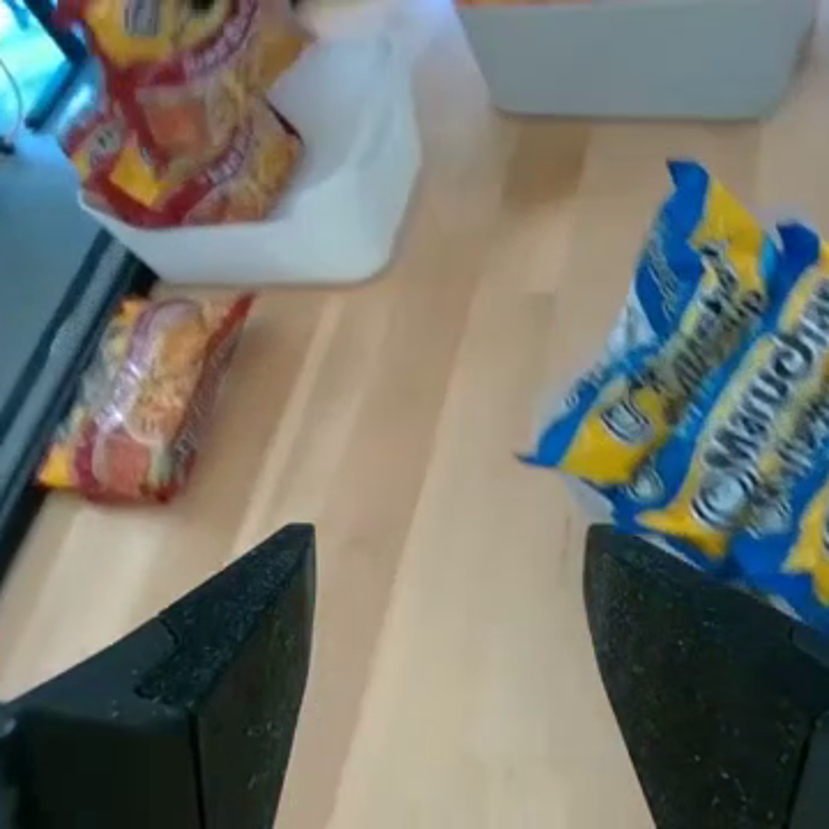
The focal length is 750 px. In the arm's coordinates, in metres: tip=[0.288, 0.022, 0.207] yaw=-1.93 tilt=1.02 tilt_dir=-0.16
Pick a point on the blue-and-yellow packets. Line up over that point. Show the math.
Blue-and-yellow packets: pixel (809, 438)
Where the gripper would land: (587, 801)
Error right in the image ≈ 0.089 m
Error up in the image ≈ 0.081 m
Image right, in the arm's axes = (cos(yaw), sin(yaw)) = (cos(-1.93), sin(-1.93)) = (-0.352, -0.936)
Image up, in the arm's axes = (-sin(yaw), cos(yaw)) = (0.936, -0.352)
Move = error right × image right + error up × image up = 0.089 × (-0.352, -0.936) + 0.081 × (0.936, -0.352) = (0.044, -0.112) m
New position = tip + move = (0.288, 0.022) + (0.044, -0.112) = (0.332, -0.090) m
Distance to move = √(0.044² + (-0.112)²) = 0.120 m
Lined up already (within 0.02 m)? 0.120 ≥ 0.02, so no
